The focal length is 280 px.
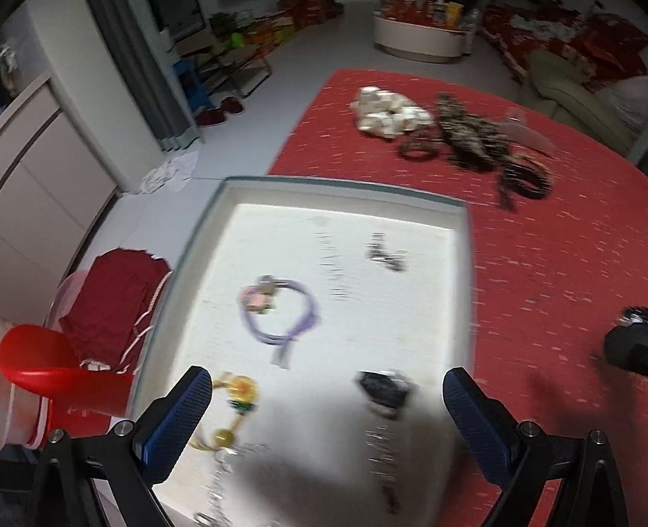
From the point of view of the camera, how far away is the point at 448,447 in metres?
0.137

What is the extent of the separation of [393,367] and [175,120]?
4.943ft

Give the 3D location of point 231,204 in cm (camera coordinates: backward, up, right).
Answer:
(-25.2, 5.7, -8.7)

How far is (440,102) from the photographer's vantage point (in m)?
0.283

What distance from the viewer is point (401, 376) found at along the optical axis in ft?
0.555

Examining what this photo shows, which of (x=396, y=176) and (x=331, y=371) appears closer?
(x=331, y=371)

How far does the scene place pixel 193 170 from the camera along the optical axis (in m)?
1.197

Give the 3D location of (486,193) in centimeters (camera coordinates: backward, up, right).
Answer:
(-24.7, 7.5, 16.5)

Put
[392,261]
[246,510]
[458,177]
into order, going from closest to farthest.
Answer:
[246,510], [392,261], [458,177]

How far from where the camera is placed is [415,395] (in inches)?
6.37

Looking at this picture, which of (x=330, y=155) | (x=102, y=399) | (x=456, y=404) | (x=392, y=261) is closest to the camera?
(x=456, y=404)

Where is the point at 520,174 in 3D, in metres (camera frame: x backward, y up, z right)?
(-0.254, 0.109, 0.226)

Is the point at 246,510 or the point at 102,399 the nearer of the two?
the point at 246,510

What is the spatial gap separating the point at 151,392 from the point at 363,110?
0.339 meters

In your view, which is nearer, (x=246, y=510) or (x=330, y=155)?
(x=246, y=510)

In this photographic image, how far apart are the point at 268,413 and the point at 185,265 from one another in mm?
128

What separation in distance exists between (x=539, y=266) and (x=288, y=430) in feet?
0.819

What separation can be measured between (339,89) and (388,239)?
29.8cm

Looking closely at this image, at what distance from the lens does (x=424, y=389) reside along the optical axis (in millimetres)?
163

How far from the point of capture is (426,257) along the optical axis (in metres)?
0.211

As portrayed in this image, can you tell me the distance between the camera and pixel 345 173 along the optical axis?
27.4 cm

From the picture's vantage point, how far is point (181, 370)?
0.607ft

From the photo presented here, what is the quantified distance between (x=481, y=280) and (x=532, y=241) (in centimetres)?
8.2
